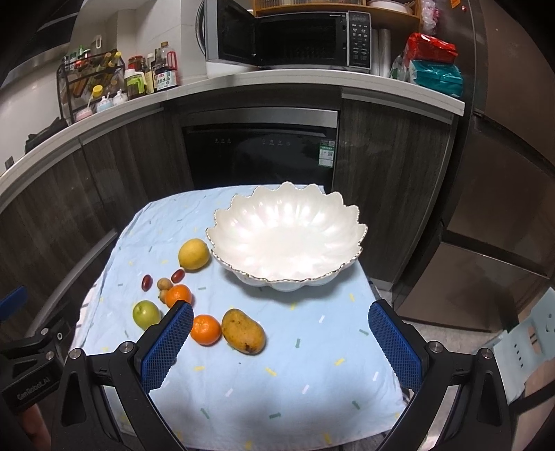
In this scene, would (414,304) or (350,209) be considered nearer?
(350,209)

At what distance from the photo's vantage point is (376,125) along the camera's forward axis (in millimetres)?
467

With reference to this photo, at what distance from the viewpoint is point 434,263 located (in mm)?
520

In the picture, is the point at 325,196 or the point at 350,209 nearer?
the point at 350,209

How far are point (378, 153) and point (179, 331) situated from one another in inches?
23.83

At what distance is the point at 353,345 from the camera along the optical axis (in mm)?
261

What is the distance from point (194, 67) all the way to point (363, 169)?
0.862 metres

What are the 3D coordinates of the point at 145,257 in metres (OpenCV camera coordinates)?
(-0.296, 0.042, 0.400)

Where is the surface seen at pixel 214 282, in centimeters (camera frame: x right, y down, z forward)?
(-11.7, 7.7, 36.1)

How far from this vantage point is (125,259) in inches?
15.52

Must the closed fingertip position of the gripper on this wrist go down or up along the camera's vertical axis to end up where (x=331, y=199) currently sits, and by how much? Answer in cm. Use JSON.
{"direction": "up", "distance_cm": 12.1}

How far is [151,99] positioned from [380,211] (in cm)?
87.6

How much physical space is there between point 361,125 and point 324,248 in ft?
1.171

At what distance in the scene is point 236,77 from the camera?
0.479 metres

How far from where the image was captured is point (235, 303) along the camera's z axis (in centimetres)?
32.8

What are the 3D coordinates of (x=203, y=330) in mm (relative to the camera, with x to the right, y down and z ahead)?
(-105, 124, 258)

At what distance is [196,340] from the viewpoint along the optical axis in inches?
10.12

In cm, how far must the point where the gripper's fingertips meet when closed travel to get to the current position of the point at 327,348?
18.7

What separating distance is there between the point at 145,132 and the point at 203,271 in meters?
0.593

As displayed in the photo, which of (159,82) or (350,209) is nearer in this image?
(350,209)

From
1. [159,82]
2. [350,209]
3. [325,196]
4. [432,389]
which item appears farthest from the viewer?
[159,82]

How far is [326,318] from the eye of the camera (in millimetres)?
299

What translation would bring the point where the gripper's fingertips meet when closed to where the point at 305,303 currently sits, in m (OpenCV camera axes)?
(0.037, 0.064, 0.193)

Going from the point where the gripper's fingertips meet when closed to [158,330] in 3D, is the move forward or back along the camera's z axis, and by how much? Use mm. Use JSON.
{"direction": "back", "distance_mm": 54}

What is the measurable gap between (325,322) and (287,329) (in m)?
0.057

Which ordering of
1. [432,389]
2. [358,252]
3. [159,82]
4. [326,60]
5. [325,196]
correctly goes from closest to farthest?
[432,389]
[358,252]
[325,196]
[326,60]
[159,82]

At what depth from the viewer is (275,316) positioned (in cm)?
30.7
